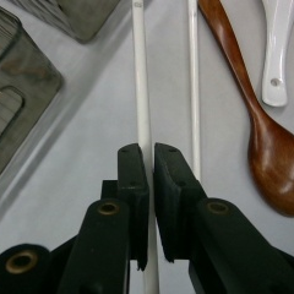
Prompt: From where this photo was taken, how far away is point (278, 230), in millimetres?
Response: 192 millimetres

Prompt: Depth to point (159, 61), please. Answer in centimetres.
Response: 21.7 centimetres

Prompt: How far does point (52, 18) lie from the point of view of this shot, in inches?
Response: 8.2 inches

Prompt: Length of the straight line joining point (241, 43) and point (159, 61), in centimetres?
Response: 6.5 centimetres

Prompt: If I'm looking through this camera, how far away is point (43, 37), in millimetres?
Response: 229 millimetres

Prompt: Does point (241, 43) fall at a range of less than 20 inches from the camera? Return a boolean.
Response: true

